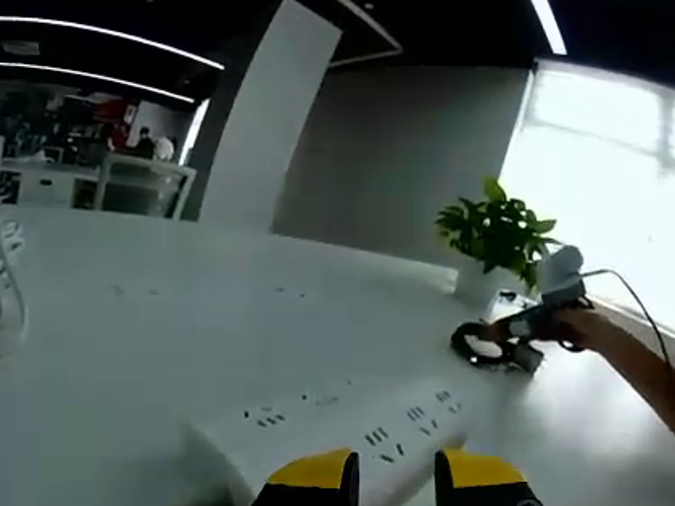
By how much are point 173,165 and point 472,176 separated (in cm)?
209.8

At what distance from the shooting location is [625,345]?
0.294m

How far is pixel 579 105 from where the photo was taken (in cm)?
196.0

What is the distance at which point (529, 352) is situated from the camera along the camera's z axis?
1.446ft

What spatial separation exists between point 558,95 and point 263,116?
2474 mm

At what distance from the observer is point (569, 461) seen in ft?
0.699

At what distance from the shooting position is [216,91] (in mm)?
2902

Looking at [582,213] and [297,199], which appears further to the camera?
[297,199]

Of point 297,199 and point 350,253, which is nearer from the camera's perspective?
point 350,253

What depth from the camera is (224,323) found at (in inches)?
13.04

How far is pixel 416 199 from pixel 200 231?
2.279m

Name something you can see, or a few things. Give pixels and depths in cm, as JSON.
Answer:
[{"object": "potted green plant", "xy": [498, 232], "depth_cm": 86.3}, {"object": "white desk", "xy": [149, 358], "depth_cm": 22.5}, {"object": "white power strip", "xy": [334, 426], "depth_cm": 16.8}]

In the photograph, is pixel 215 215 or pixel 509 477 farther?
pixel 215 215

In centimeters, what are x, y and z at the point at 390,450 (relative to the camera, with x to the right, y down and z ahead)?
(2.6, 10.7, 16.1)

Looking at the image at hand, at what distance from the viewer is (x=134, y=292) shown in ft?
1.077

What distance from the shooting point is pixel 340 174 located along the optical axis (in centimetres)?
339.7

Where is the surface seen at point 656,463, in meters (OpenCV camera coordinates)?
(0.362, 0.236, 0.200)

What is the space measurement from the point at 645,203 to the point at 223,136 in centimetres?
326.2
